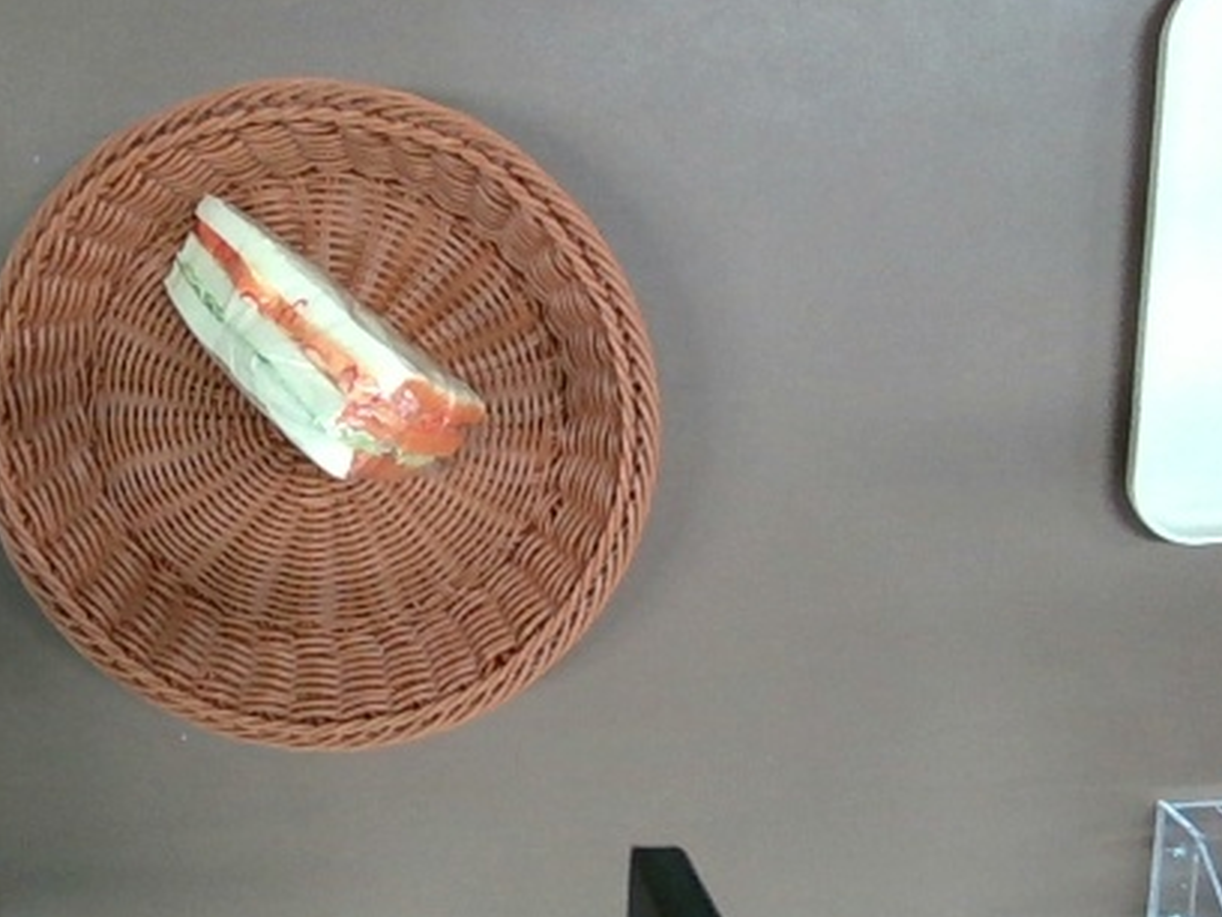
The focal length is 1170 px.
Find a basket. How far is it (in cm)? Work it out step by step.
Position in the image: (280, 603)
Opposite edges: (315, 82), (315, 747)
Apparent span = 747 - 82 = 665 px
Actual span: about 28.9 cm
Distance = focal length * actual span / apparent span = 1170 * 28.9 / 665 = 50.8 cm
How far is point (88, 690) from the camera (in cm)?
57.8
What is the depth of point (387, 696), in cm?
53.5
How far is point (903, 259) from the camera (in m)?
0.533
